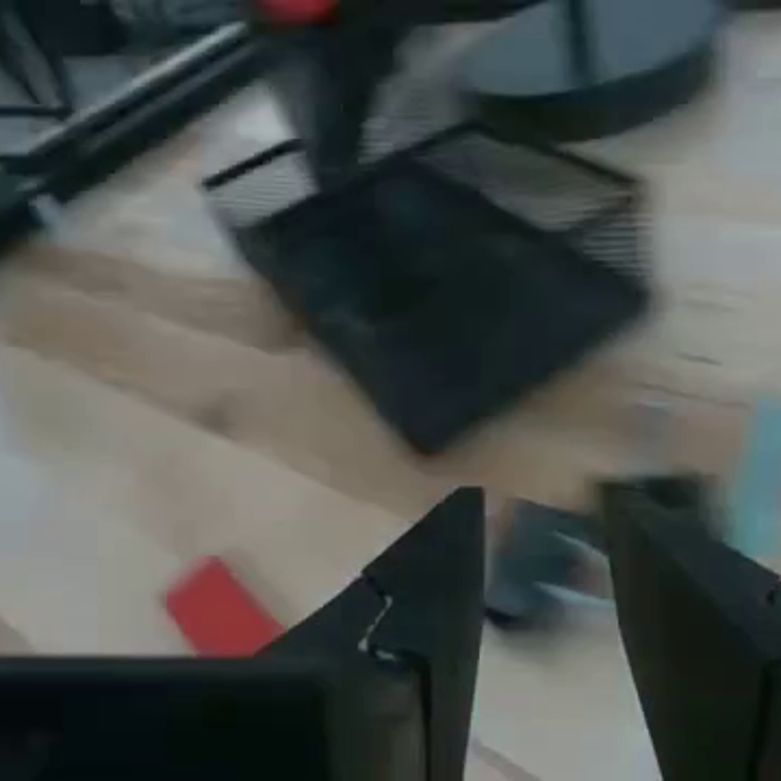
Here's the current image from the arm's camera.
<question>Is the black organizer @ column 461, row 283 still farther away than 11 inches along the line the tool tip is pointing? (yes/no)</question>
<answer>No</answer>
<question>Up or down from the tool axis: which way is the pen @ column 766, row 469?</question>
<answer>It's down in the gripper's frame.</answer>
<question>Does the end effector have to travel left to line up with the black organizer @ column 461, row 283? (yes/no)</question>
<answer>Yes</answer>
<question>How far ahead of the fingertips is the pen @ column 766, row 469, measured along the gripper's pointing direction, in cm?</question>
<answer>Something like 8.1 centimeters.</answer>
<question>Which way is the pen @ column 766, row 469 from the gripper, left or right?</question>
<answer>Right!</answer>
